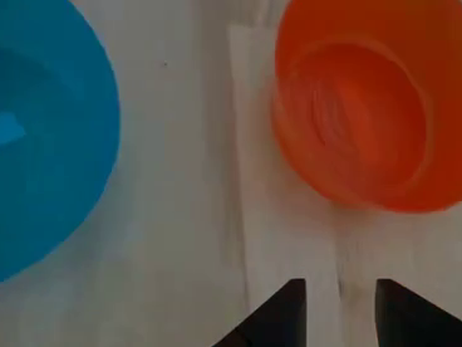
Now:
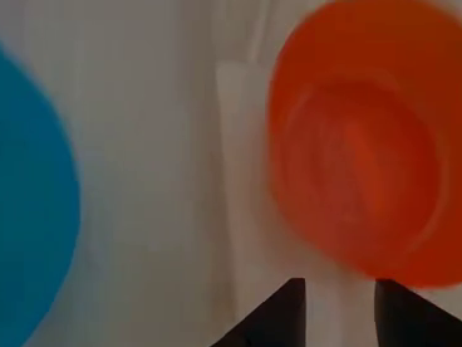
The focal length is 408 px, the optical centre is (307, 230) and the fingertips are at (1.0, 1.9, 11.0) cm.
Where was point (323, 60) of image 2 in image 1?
[322, 22]
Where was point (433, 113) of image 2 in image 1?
[418, 72]
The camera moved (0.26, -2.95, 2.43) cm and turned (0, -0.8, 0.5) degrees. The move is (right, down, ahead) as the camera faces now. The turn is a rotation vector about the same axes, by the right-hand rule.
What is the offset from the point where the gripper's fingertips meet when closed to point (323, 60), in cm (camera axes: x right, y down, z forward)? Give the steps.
Same point in image 1: (322, 22)
Lens distortion: small
Without the rotation = (322, 22) rotated by (0, 0.8, -0.5) degrees = (326, 22)
Disparity in y = 22 - 60 = -38 px
Pixels from centre = 22 - 230 = -208 px
Depth = (focal length * move down - pixels from centre * move ahead) / disparity = (408 * (-2.95) - (-208) * 2.43) / (-38) = (-1203.6 - (-505.44)) / (-38) = -698.16 / (-38) = 18.4 cm
Right of the camera = (x - centre x) * depth / focal length = (323 - 307) * 18.4 / 408 = 0.7 cm
Down from the camera = (y - centre y) * depth / focal length = (60 - 230) * 18.4 / 408 = -7.7 cm
Offset = (right, down, depth) - fingertips = (0.7, -7.7, 18.4) - (1.0, 1.9, 11.0) = (-0.3, -9.6, 7.4) cm
Would closing now pinch that exact spot? no
